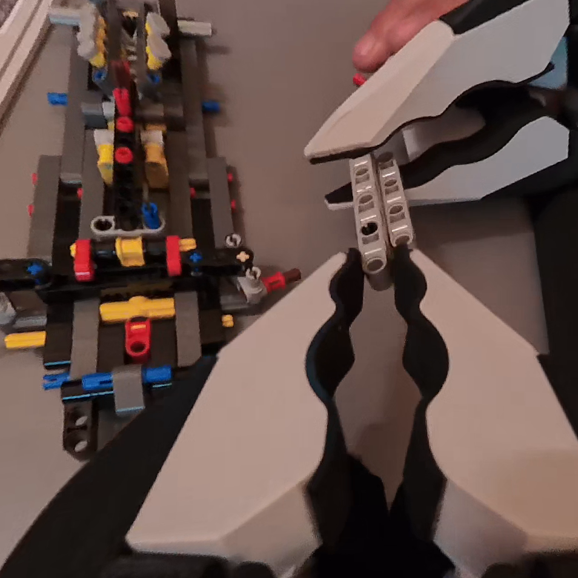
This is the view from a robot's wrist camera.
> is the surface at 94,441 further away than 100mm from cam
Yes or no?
Yes
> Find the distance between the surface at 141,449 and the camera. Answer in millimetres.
81mm
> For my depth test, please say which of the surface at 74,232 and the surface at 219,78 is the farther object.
The surface at 219,78
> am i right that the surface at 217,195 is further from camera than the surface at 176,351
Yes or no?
Yes
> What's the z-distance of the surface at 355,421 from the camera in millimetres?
174mm
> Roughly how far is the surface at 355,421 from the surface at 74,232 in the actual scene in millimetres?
128mm
